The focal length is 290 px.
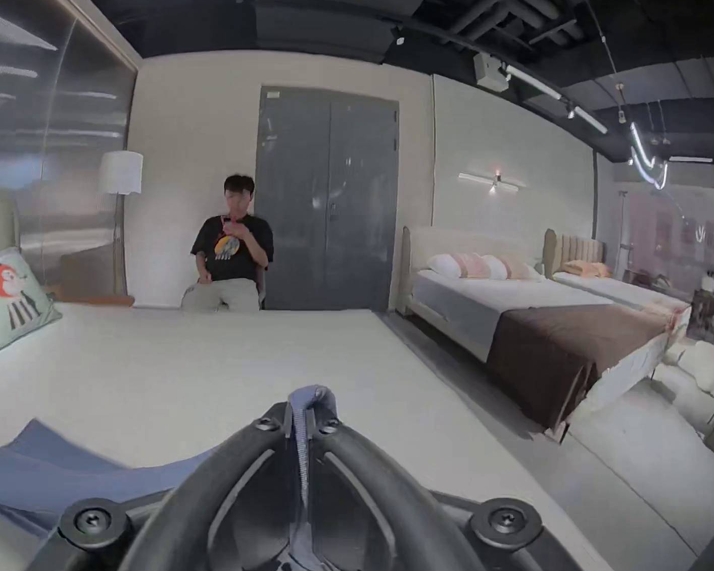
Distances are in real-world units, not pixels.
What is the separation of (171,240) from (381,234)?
2145 millimetres

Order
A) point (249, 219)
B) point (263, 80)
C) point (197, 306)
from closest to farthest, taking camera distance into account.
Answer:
point (197, 306) < point (249, 219) < point (263, 80)

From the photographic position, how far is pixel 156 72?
1939 mm

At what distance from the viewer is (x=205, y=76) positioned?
2.125 metres

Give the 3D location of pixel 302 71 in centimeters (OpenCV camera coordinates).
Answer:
(-46.2, -220.2, 238.6)

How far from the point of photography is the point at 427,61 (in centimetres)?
272.8

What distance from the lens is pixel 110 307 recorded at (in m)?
1.004

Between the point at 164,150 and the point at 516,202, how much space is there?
13.603ft

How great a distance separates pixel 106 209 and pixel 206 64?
1.798 m

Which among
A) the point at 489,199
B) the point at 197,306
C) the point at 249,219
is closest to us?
the point at 197,306

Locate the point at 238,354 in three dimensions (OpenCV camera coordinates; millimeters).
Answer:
(-364, 217, 825)

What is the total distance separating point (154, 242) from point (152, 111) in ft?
4.598

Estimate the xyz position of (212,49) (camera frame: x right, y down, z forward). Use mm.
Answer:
(-1387, -2510, 2062)

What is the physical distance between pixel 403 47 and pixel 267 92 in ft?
5.706

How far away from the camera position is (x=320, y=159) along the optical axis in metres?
2.655

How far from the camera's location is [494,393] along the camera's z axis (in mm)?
1640

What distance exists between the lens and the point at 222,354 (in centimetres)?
80.4

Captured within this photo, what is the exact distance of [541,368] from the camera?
128.8 cm

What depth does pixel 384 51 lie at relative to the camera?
232.8 cm

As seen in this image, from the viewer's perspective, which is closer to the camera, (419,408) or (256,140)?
(419,408)

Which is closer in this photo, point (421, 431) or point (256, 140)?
point (421, 431)

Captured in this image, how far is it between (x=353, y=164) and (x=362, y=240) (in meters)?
0.779

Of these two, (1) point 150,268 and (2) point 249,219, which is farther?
(1) point 150,268
